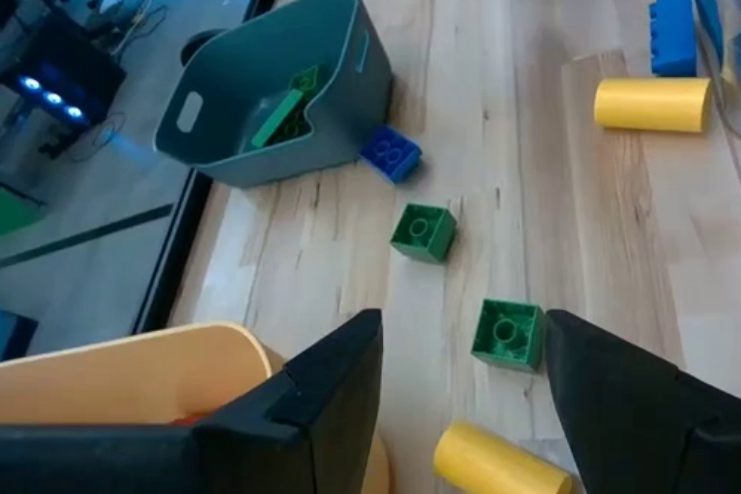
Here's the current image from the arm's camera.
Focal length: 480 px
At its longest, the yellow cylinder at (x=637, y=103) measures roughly 6.1 cm.
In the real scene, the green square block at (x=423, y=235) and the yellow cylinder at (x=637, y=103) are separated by 15.2 cm, point to point.
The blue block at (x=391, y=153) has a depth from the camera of 36.8 cm.
